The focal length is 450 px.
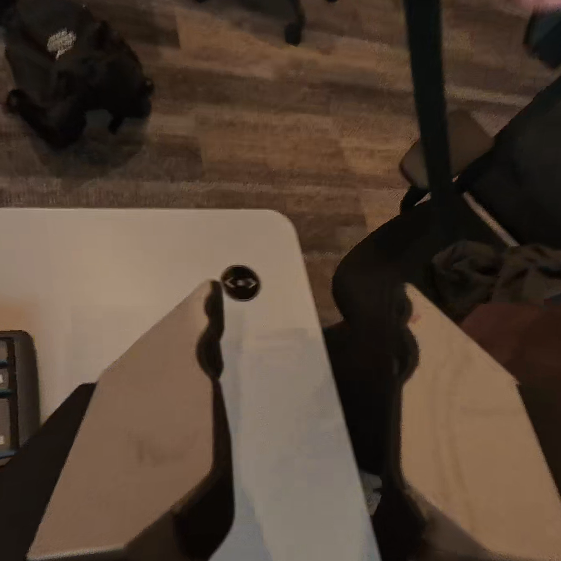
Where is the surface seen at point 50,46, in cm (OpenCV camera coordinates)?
(-56.6, -57.3, 124.8)

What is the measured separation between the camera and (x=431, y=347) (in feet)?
0.323

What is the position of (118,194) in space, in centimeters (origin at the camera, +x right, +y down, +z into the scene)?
(-43.2, -21.9, 129.2)

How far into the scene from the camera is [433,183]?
23.9 centimetres

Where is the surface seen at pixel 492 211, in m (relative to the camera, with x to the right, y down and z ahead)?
(0.466, -0.142, 0.968)

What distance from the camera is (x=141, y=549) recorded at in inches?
2.39

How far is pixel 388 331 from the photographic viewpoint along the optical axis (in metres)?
0.767

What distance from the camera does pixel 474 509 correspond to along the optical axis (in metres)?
0.062

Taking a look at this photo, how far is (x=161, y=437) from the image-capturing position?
79 mm

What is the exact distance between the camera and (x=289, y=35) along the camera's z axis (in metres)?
1.786

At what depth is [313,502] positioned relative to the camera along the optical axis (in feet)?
1.041

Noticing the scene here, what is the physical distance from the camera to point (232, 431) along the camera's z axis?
12.94 inches

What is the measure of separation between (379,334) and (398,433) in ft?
2.300
